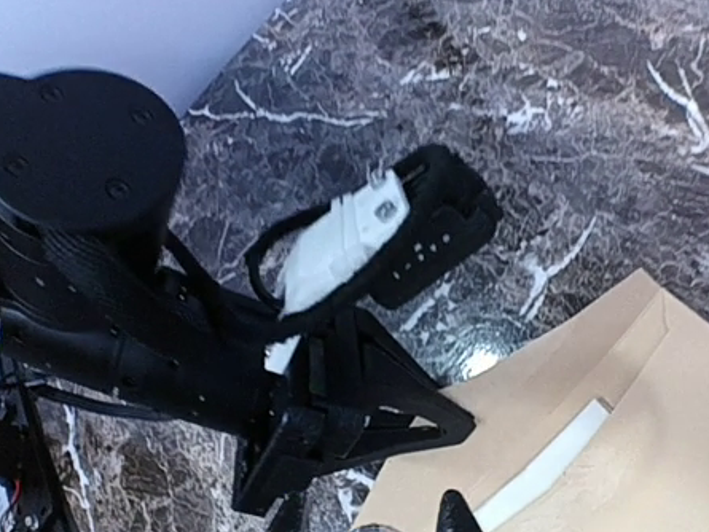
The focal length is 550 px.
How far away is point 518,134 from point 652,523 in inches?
9.67

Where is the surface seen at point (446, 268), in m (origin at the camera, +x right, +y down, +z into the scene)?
(0.030, 0.001, 0.179)

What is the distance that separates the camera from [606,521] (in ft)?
0.69

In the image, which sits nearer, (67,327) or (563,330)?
(67,327)

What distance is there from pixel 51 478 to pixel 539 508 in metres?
0.42

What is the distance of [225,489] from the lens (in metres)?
0.33

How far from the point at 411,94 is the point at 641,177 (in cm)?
19.5

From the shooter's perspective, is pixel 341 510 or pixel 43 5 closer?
pixel 341 510

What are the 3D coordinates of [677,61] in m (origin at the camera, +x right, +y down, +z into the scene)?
(0.211, -0.131, 0.295)

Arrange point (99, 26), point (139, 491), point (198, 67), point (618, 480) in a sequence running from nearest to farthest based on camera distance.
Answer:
1. point (618, 480)
2. point (139, 491)
3. point (99, 26)
4. point (198, 67)

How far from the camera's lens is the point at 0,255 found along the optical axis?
0.13 meters

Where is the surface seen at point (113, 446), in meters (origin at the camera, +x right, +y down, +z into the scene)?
(-0.196, 0.149, 0.402)

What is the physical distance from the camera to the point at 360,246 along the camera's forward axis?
17.3 centimetres

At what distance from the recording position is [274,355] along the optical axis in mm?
197

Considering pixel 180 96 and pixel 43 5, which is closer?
pixel 43 5

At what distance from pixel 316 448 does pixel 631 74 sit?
300 millimetres

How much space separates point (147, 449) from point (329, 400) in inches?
10.65

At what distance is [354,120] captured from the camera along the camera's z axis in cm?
43.0

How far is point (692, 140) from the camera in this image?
0.27 m

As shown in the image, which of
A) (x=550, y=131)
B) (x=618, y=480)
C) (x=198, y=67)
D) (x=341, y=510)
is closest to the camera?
(x=618, y=480)

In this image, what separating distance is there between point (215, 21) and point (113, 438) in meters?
0.49

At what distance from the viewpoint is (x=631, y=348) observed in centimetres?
24.0

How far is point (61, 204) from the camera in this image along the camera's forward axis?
4.51 inches
